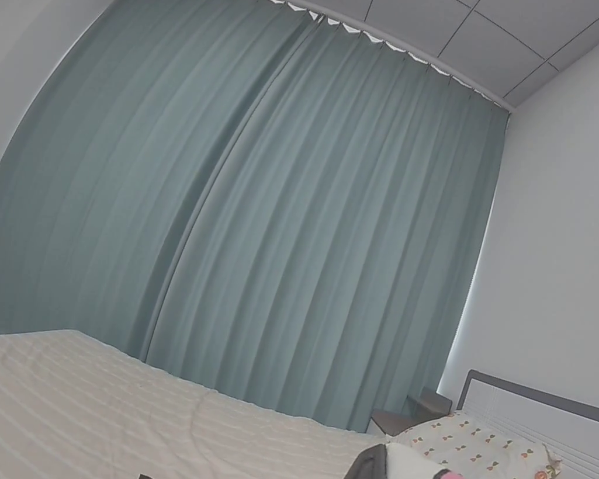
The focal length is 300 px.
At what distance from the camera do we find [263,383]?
1.538 meters

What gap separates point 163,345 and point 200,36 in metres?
2.006

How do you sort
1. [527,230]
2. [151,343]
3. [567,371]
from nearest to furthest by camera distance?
[567,371], [527,230], [151,343]

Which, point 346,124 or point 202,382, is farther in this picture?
point 346,124

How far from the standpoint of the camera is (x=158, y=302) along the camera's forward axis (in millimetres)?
1599

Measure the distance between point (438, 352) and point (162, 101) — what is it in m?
2.336

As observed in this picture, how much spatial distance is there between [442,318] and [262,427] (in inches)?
48.93

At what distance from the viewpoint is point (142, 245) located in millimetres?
1675

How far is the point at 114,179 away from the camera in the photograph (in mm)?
1760

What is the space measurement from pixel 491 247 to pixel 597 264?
2.793ft

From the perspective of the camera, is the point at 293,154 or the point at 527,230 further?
the point at 293,154

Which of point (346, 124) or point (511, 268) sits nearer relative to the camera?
point (511, 268)

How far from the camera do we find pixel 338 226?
5.722ft

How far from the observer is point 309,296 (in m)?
1.634

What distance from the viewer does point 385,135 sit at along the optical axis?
1.904m

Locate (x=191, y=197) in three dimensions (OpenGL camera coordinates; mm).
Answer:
(-609, 240, -1743)

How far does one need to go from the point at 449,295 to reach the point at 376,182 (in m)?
0.842

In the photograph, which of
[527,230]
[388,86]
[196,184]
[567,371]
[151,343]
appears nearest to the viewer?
[567,371]

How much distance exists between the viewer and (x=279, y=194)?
1.758 metres

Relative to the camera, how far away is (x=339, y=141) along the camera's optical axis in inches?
73.87

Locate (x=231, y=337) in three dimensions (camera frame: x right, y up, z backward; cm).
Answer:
(-37.8, -50.7, -158.5)

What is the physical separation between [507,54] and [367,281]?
1.855 meters

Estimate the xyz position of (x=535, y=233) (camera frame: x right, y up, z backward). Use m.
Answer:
(1.182, 0.074, -1.245)
